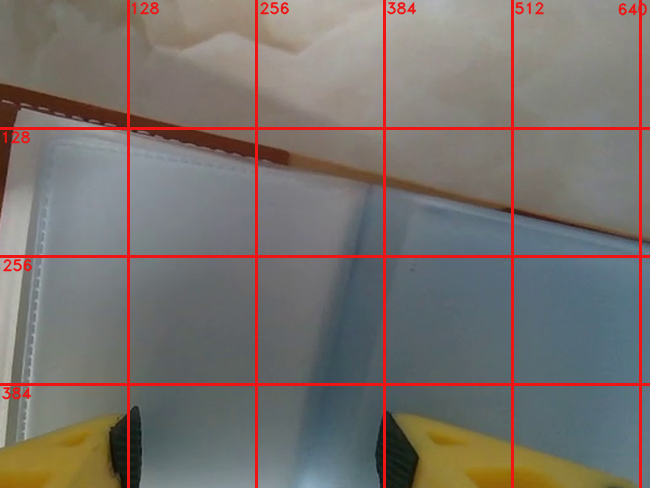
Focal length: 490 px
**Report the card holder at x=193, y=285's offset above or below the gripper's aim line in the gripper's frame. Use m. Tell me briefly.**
Target offset 0.02m up.

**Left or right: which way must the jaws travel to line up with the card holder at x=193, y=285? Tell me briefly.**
Left, I think.

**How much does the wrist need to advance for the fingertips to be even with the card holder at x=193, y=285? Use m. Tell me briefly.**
0.03m ahead.

